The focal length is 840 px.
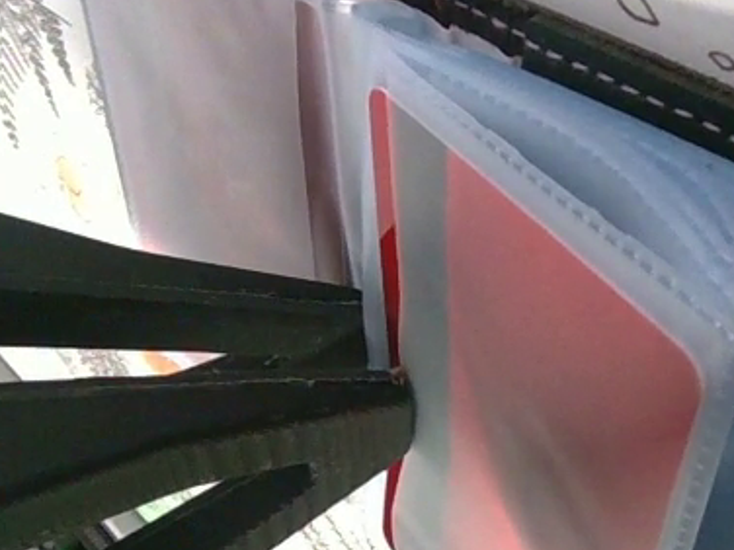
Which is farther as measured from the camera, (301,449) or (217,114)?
(217,114)

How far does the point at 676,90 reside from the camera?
0.073 meters

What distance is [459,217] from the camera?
8.9 cm

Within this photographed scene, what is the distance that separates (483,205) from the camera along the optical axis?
84 mm

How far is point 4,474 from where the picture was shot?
3.57 inches

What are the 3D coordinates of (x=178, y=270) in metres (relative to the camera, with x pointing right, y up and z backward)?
(-0.025, 0.000, -0.120)

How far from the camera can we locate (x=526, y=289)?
0.083 meters

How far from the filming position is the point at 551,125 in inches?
3.05

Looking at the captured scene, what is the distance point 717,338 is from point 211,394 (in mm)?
63

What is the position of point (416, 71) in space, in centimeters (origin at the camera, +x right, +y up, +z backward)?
(0.6, 2.1, -9.0)

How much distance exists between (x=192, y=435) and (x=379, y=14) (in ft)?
0.173

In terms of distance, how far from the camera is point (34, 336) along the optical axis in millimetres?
115

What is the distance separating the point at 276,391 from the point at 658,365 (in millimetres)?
54

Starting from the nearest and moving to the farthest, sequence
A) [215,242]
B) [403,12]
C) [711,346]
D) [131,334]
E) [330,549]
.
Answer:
[711,346], [403,12], [131,334], [215,242], [330,549]

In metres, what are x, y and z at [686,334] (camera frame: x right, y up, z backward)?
(0.026, -0.005, -0.065)

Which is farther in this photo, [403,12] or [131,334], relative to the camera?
[131,334]

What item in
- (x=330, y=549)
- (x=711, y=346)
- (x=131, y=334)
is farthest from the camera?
(x=330, y=549)

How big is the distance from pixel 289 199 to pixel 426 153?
0.145 ft

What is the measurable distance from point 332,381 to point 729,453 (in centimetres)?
5.3

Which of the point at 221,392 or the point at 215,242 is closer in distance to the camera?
the point at 221,392

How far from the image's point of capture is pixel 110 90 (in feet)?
0.513

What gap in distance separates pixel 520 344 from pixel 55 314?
0.200 ft

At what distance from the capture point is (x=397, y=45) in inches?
3.62
